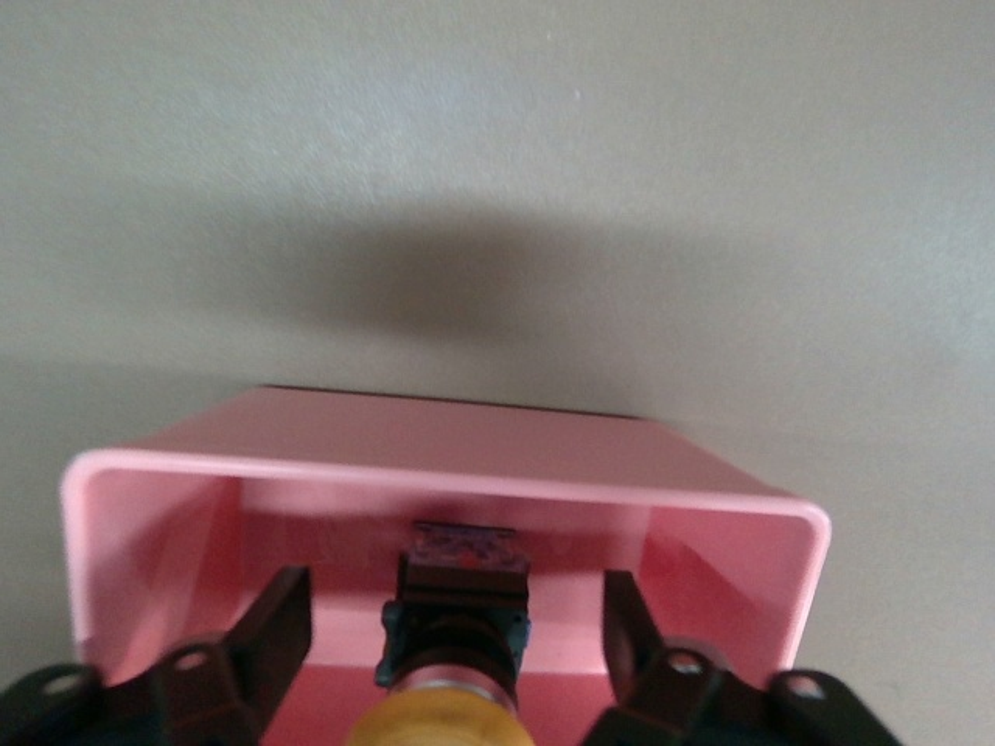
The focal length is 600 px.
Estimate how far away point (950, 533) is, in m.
0.214
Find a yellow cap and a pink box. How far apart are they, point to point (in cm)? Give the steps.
Yellow cap: pixel (443, 715), depth ≈ 11.3 cm
Pink box: pixel (184, 516), depth ≈ 14.3 cm
Difference across the image ≈ 7.2 cm
Depth difference = 14.3 - 11.3 = 3.0 cm
Distance = √(difference across the image² + depth difference²) = √(7.2² + 3.0²) = 7.8 cm
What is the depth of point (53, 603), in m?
0.186
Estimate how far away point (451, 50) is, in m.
0.160
